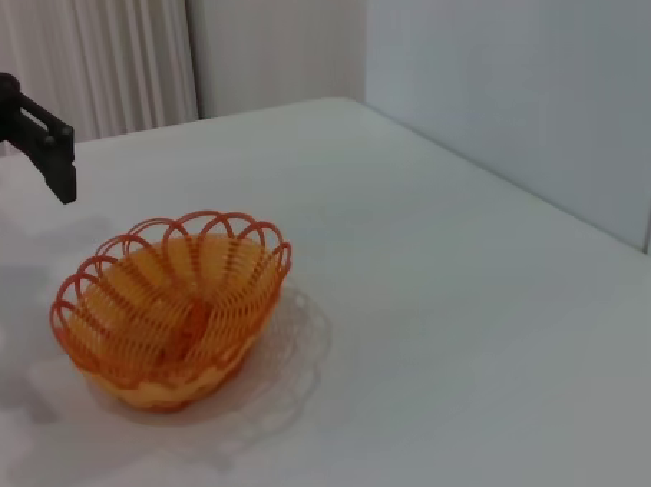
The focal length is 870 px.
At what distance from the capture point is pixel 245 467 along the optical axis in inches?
16.32

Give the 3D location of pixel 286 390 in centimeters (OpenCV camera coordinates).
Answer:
(-2.1, 8.0, 46.8)

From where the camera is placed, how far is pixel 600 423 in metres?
0.438

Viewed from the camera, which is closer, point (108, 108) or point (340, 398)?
point (340, 398)

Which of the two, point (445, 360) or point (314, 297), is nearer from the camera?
point (445, 360)

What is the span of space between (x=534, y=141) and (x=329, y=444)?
35.5 centimetres

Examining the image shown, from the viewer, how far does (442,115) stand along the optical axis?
0.791 meters

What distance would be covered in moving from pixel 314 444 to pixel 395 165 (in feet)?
1.222

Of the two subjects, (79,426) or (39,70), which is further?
(39,70)

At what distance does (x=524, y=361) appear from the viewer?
0.487m

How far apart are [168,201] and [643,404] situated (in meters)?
0.398

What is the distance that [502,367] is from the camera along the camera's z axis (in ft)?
1.581

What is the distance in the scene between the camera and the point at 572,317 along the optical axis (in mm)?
528

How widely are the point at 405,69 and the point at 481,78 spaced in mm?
116

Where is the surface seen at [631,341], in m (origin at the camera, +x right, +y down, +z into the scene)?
(0.175, 0.056, 0.503)

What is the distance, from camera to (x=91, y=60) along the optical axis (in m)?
1.865

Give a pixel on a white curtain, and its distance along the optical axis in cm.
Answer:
[83, 19], 180.6 cm

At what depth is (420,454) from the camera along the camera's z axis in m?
0.419
